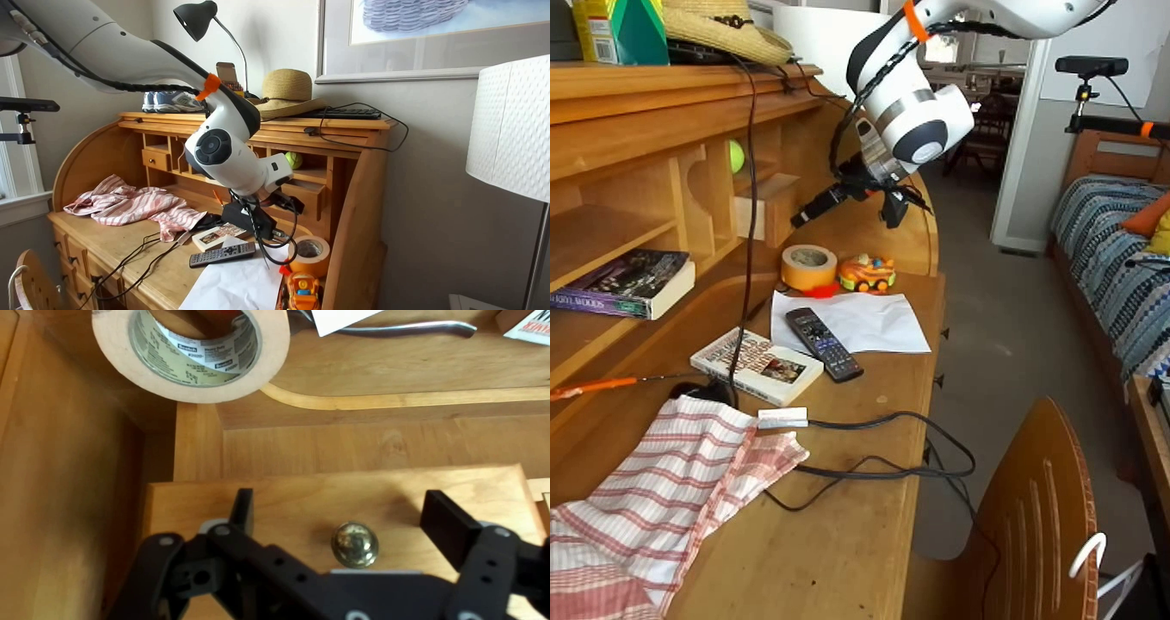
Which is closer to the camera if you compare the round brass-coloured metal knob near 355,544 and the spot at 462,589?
The spot at 462,589.
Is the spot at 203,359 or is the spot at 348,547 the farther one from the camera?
The spot at 203,359.
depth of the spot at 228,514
169 mm.
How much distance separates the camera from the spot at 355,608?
71 mm.
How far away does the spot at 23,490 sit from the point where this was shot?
210 mm.
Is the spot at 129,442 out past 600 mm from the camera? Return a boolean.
False
